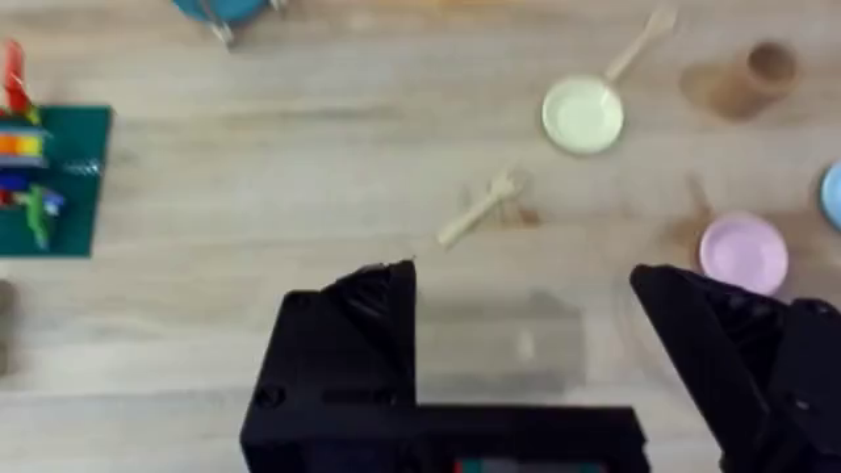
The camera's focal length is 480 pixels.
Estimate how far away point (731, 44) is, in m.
0.501
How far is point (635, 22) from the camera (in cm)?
50.9
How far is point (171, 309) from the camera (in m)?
0.454
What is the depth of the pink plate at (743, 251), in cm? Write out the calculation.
Real span ≈ 8.0 cm
Edge pixels: (702, 237), (787, 264)
Span in pixels = sqrt((787 - 702)^2 + (264 - 237)^2) = 89 px
Distance = focal length * real span / span in pixels = 480 * 8.0 / 89 = 43.1 cm
